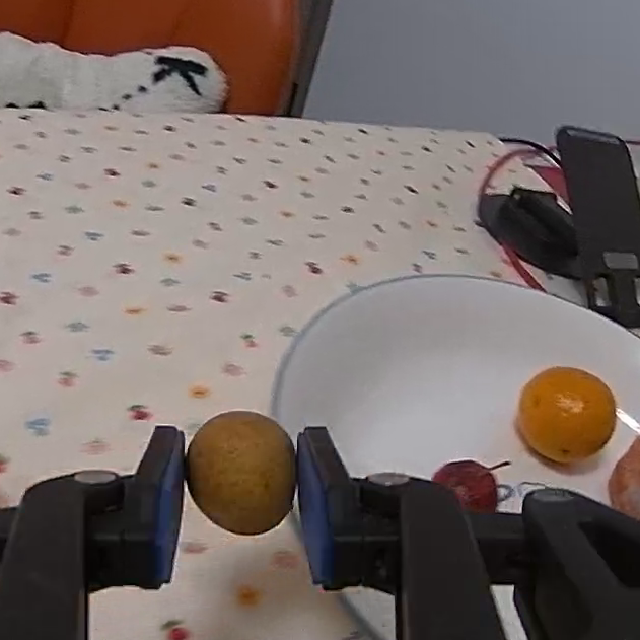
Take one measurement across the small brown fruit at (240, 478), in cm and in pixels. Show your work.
Physical span ≈ 2.5 cm
Edges: (240, 411), (240, 535)
Span in the image = 535 − 411 = 124 px
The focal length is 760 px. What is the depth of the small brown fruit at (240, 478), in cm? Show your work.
Distance = focal length × physical span / span in the image = 760 × 2.5 / 124 = 15.3 cm
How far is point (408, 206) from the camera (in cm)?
43.4
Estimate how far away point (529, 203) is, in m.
0.448
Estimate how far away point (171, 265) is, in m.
0.345
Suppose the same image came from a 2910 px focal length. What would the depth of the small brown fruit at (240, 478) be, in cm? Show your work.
Distance = focal length × physical span / span in the image = 2910 × 2.5 / 124 = 58.7 cm
